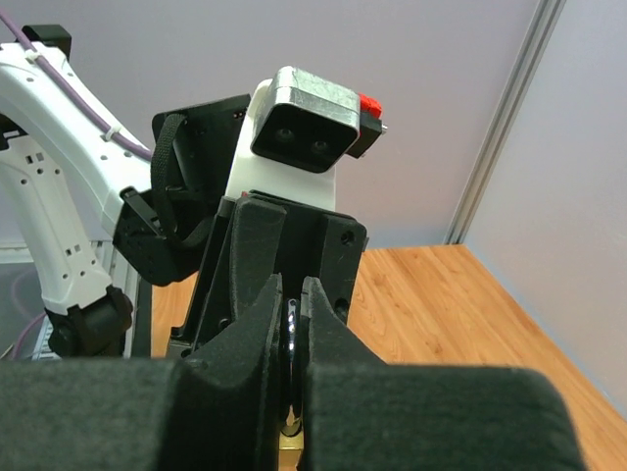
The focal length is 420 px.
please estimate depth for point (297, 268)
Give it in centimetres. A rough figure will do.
20 cm.
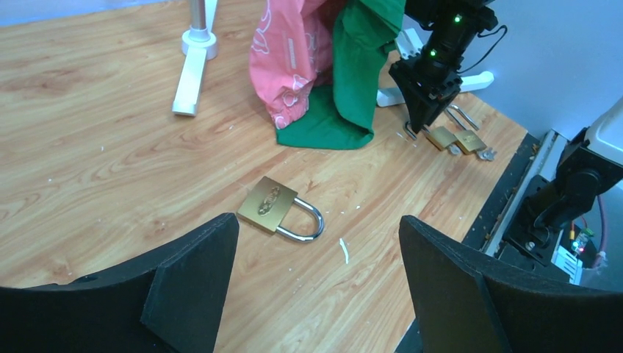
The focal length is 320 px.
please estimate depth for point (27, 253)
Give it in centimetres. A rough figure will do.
30 cm.
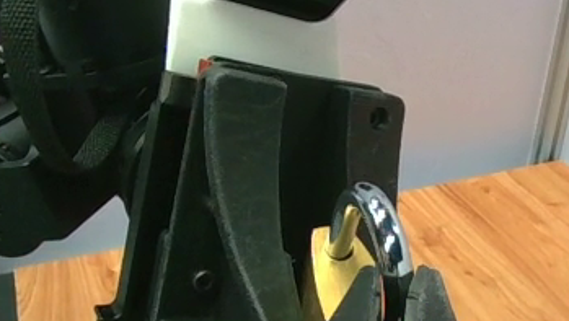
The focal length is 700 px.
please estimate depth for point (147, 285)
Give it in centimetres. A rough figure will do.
20 cm.
